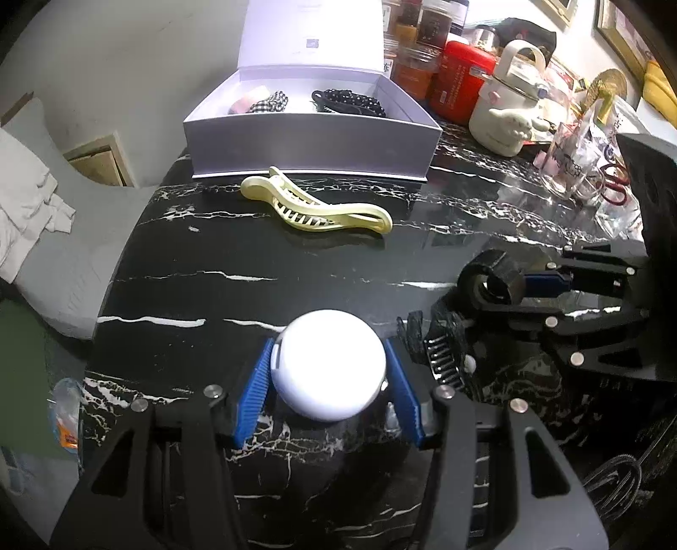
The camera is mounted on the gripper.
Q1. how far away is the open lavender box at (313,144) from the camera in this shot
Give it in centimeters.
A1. 19.7 cm.

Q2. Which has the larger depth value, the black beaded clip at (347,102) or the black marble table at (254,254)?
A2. The black beaded clip is more distant.

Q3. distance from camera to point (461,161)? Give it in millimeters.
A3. Point (461,161) sits about 277 mm away.

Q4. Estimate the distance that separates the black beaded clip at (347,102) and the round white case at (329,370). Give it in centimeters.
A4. Roughly 34.5 cm.

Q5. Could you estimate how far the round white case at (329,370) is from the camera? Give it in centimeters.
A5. The depth is 9.5 cm.

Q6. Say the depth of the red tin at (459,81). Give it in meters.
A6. It's about 0.303 m away.

